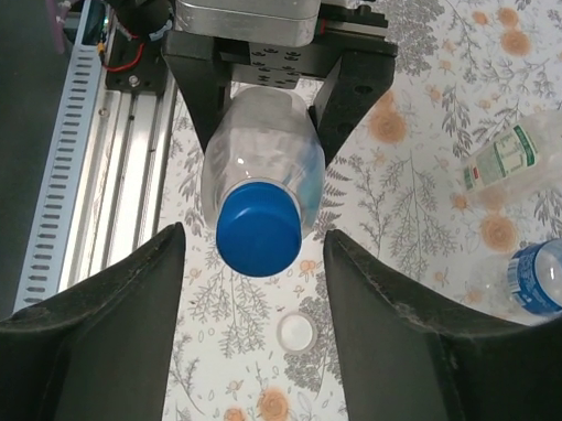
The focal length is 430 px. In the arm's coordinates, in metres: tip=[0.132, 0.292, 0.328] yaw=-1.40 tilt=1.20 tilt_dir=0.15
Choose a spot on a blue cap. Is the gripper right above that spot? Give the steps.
Blue cap: pixel (258, 234)
Spot straight below the gripper: (253, 238)
Gap right in the image ~ 0.002 m
Gap up in the image ~ 0.001 m
Image right, in the arm's axes = (cos(yaw), sin(yaw)) = (cos(-1.40), sin(-1.40)) = (0.170, -0.985)
Image up, in the arm's axes = (-sin(yaw), cos(yaw)) = (0.985, 0.170)
Move = gap right * image right + gap up * image up = 0.002 * (0.170, -0.985) + 0.001 * (0.985, 0.170) = (0.001, -0.002) m
Goal = tip + move = (0.132, 0.292) + (0.001, -0.002) = (0.133, 0.290) m
Distance to move = sqrt(0.001**2 + (-0.002)**2) = 0.002 m
Lined up (within 0.02 m)? 0.002 < 0.02, so yes
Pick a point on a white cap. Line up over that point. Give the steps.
White cap: pixel (296, 333)
Spot straight below the gripper: (253, 238)
Gap right in the image ~ 0.061 m
Gap up in the image ~ -0.032 m
Image right, in the arm's axes = (cos(yaw), sin(yaw)) = (cos(-1.40), sin(-1.40)) = (0.170, -0.985)
Image up, in the arm's axes = (-sin(yaw), cos(yaw)) = (0.985, 0.170)
Move = gap right * image right + gap up * image up = 0.061 * (0.170, -0.985) + (-0.032) * (0.985, 0.170) = (-0.021, -0.066) m
Goal = tip + move = (0.132, 0.292) + (-0.021, -0.066) = (0.111, 0.226) m
Distance to move = sqrt((-0.021)**2 + (-0.066)**2) = 0.069 m
Already lined up (within 0.02 m)? 0.069 >= 0.02, so no
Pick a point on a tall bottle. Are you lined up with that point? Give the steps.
Tall bottle: pixel (551, 146)
Spot straight below the gripper: (253, 238)
Gap right in the image ~ 0.263 m
Gap up in the image ~ 0.120 m
Image right, in the arm's axes = (cos(yaw), sin(yaw)) = (cos(-1.40), sin(-1.40)) = (0.170, -0.985)
Image up, in the arm's axes = (-sin(yaw), cos(yaw)) = (0.985, 0.170)
Move = gap right * image right + gap up * image up = 0.263 * (0.170, -0.985) + 0.120 * (0.985, 0.170) = (0.163, -0.239) m
Goal = tip + move = (0.132, 0.292) + (0.163, -0.239) = (0.295, 0.053) m
Distance to move = sqrt(0.163**2 + (-0.239)**2) = 0.289 m
Lined up (within 0.02 m)? 0.289 >= 0.02, so no
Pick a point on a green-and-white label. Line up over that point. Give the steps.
Green-and-white label: pixel (512, 153)
Spot straight below the gripper: (253, 238)
Gap right in the image ~ 0.255 m
Gap up in the image ~ 0.129 m
Image right, in the arm's axes = (cos(yaw), sin(yaw)) = (cos(-1.40), sin(-1.40)) = (0.170, -0.985)
Image up, in the arm's axes = (-sin(yaw), cos(yaw)) = (0.985, 0.170)
Move = gap right * image right + gap up * image up = 0.255 * (0.170, -0.985) + 0.129 * (0.985, 0.170) = (0.170, -0.229) m
Goal = tip + move = (0.132, 0.292) + (0.170, -0.229) = (0.302, 0.063) m
Distance to move = sqrt(0.170**2 + (-0.229)**2) = 0.285 m
Already lined up (within 0.02 m)? 0.285 >= 0.02, so no
